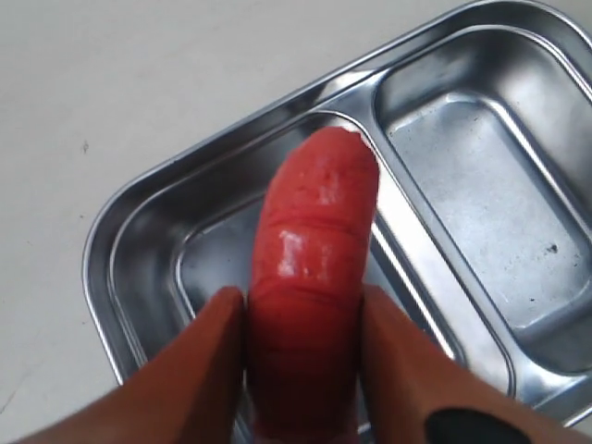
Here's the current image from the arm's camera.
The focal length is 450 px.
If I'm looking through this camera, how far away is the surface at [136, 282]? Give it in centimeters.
19.1 centimetres
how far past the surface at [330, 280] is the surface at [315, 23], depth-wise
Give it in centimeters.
15.1 centimetres
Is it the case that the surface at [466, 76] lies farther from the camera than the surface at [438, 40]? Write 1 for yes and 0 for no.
1
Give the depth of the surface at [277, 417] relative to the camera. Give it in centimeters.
10.8 centimetres
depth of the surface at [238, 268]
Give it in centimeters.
22.7 centimetres
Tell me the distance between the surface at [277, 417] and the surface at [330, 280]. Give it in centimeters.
3.5 centimetres
